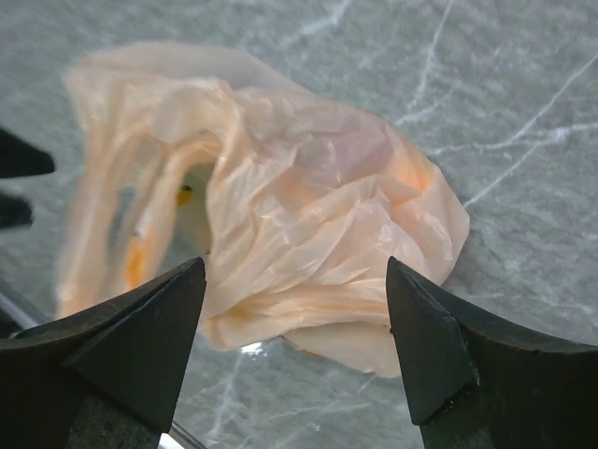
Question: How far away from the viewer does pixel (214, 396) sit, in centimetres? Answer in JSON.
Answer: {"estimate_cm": 34.5}

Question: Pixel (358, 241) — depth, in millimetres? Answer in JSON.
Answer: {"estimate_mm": 231}

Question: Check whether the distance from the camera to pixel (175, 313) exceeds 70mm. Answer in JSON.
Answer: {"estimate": true}

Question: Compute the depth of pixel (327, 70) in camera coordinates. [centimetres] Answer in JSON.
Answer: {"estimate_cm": 39.7}

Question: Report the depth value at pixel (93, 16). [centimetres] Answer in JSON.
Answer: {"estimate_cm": 44.9}

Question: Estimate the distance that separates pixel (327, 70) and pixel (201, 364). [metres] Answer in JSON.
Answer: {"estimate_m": 0.329}

